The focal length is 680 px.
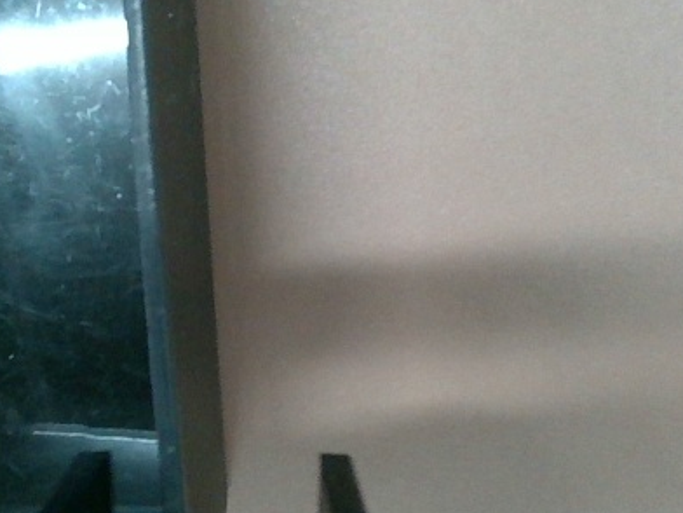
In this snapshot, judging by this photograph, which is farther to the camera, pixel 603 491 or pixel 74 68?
pixel 603 491

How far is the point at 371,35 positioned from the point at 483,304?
9.3 cm

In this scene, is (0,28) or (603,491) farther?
(603,491)

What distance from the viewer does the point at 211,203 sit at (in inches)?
8.61

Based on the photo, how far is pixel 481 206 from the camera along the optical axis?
22.2cm

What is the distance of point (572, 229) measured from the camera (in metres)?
0.224

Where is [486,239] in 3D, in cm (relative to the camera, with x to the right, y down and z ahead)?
(4.6, -0.5, 22.4)

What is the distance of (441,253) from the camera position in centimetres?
22.4

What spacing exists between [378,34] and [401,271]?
0.076 meters

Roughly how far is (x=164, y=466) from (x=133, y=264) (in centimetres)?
10.3

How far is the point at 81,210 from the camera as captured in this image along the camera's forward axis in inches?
8.46

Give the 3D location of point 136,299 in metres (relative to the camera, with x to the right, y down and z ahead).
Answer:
(-0.068, 0.014, 0.219)

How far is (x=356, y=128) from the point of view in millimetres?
218

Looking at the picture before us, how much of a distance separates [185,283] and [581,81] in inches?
5.61

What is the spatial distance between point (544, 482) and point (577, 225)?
0.086 metres

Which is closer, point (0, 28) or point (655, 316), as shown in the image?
point (0, 28)

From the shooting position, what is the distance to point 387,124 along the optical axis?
0.717 feet

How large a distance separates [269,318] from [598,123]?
4.79 inches

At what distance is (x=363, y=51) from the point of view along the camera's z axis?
0.216 m

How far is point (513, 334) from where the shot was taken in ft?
0.746

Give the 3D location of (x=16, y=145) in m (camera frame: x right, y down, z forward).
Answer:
(-0.107, -0.037, 0.211)
